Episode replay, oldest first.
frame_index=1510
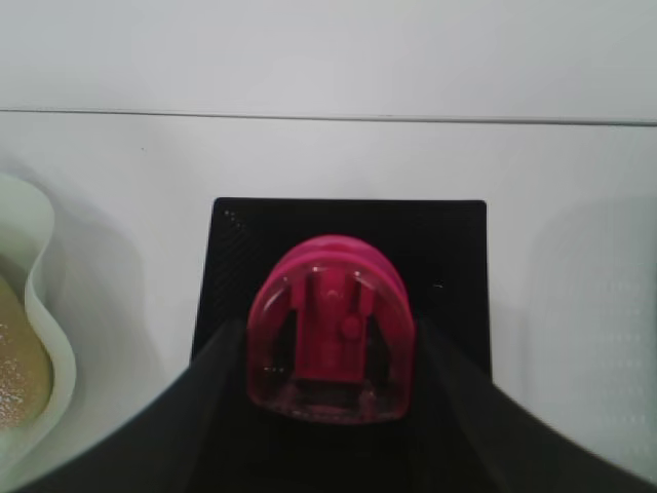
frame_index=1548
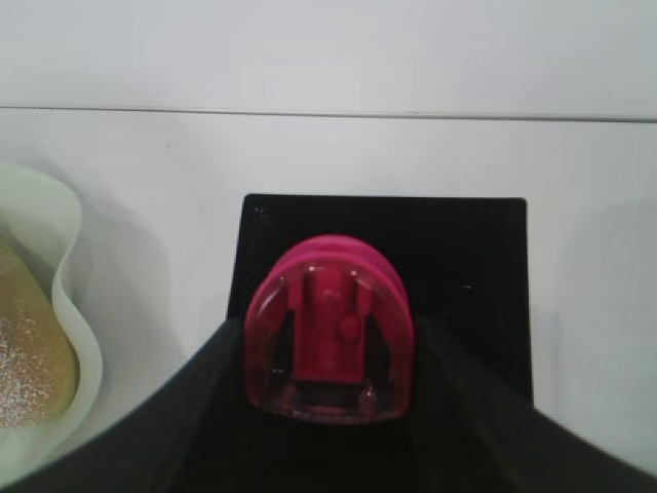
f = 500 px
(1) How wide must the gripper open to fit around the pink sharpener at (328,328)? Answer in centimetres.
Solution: 3.6
